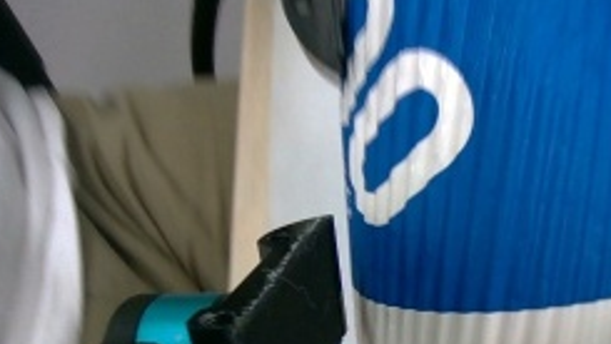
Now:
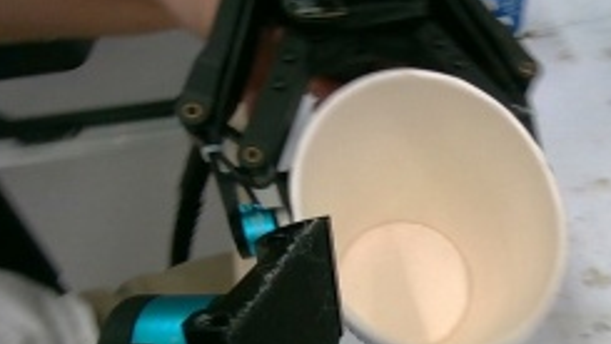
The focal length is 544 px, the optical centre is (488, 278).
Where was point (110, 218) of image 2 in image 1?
[123, 12]
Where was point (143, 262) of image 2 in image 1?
[155, 71]
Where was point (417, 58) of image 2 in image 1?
out of view
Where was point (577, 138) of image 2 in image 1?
out of view
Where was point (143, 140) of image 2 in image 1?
out of view
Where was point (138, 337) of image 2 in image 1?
on the gripper
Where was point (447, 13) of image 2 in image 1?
out of view
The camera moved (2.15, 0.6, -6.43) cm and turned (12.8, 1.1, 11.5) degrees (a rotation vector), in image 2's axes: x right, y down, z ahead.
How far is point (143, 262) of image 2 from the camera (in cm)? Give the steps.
Match in image 1: (155, 71)
Lens distortion: small
Corrected for the turn = (155, 71) rotated by (-12.8, -1.1, -11.5) degrees = (134, 267)
Parallax in x = 134 − 143 = -9 px, too small to triangulate
Depth ≈ 109.1 cm
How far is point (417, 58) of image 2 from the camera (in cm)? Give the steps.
Match in image 1: out of view, so can't triangulate
Depth ≈ 19.5 cm
